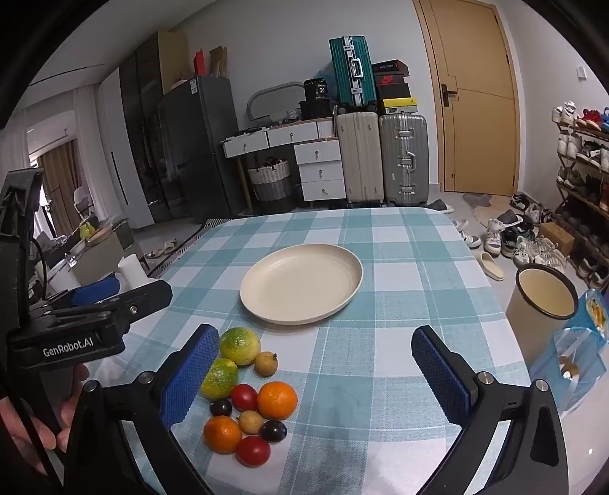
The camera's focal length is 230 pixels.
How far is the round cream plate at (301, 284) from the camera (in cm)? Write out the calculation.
True size ≈ 20.3 cm
Edges: (239, 295), (362, 273)
Size in the image = √((362 − 239)² + (295 − 273)²) = 125 px
Depth = focal length × true size / size in the image = 230 × 20.3 / 125 = 37.4 cm
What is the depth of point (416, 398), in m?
0.202
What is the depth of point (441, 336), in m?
0.261
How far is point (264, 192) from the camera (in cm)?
217.8
